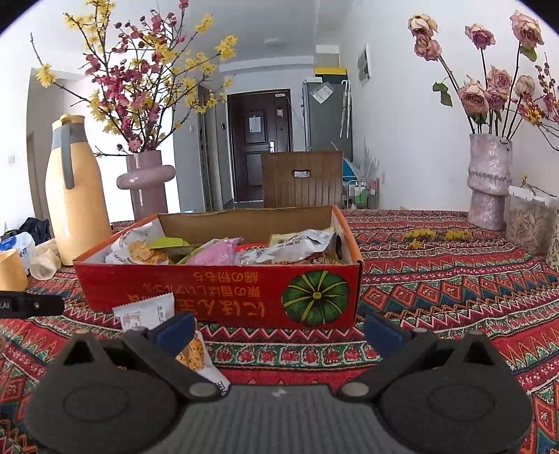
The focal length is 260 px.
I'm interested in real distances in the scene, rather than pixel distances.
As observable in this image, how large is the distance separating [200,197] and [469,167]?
129.62 inches

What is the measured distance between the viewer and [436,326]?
0.714 ft

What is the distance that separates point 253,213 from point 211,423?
396 millimetres

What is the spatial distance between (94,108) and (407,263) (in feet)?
2.02

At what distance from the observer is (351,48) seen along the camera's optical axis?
210.4 cm

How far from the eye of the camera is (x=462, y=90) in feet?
1.12

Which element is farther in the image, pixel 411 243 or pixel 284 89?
pixel 284 89

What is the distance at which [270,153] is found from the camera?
47.19 inches

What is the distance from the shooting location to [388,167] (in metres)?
1.66

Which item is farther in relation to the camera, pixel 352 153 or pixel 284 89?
pixel 284 89

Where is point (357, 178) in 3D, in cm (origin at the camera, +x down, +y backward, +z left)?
(-64.9, -217.0, -68.7)

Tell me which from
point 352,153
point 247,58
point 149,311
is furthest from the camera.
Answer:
point 247,58

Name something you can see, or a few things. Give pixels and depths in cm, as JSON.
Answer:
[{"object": "red cardboard box", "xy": [224, 297], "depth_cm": 22.9}]

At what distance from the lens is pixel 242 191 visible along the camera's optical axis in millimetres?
4780

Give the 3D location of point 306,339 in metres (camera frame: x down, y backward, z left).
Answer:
(0.079, -0.225, -0.023)

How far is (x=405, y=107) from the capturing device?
120.4 centimetres

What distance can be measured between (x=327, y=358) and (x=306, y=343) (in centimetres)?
2.6

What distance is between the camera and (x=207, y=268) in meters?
0.22
